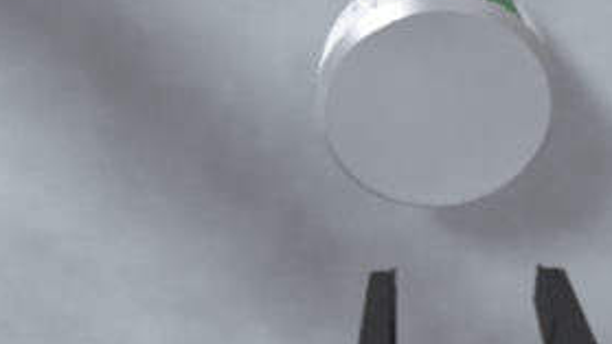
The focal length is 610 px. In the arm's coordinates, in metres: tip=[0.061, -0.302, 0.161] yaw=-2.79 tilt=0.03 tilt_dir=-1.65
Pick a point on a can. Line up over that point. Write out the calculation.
Can: at (435, 88)
Spot straight below the gripper: (440, 93)
Offset right in the image ≈ -0.002 m
Offset up in the image ≈ 0.002 m
Image right, in the arm's axes = (cos(yaw), sin(yaw)) = (cos(-2.79), sin(-2.79)) = (-0.939, -0.344)
Image up, in the arm's axes = (-sin(yaw), cos(yaw)) = (0.344, -0.939)
Move = offset right · image right + offset up · image up = -0.002 · (-0.939, -0.344) + 0.002 · (0.344, -0.939) = (0.003, -0.001) m
Goal = tip + move = (0.061, -0.302) + (0.003, -0.001) = (0.064, -0.303) m
Length of the move = √(0.003² + (-0.001)²) = 0.003 m
Lined up to begin with (within 0.02 m)? 0.003 < 0.02, so yes
